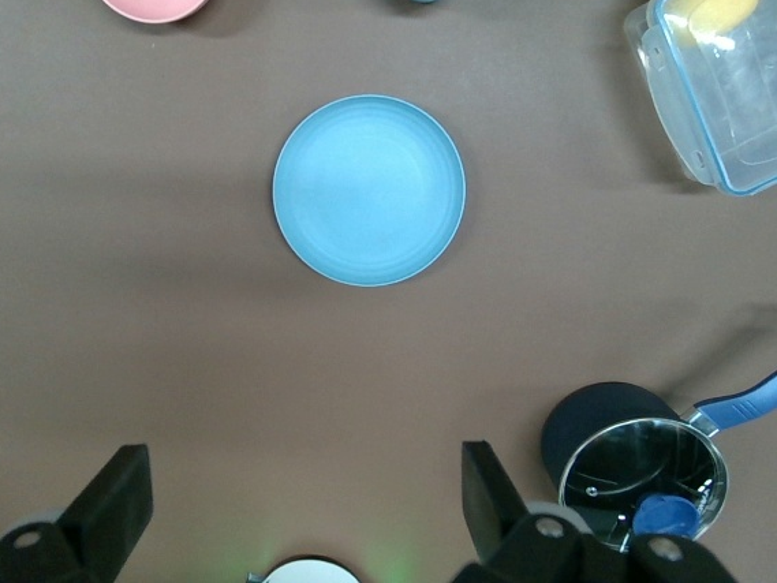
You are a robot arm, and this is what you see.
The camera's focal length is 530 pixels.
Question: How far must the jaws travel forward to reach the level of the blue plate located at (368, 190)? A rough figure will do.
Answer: 412 mm

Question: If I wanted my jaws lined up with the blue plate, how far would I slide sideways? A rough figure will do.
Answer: 41 mm to the right

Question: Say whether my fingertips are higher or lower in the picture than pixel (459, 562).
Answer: higher

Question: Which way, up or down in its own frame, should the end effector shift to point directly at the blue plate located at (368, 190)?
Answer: up

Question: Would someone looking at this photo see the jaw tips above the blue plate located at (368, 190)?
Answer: no

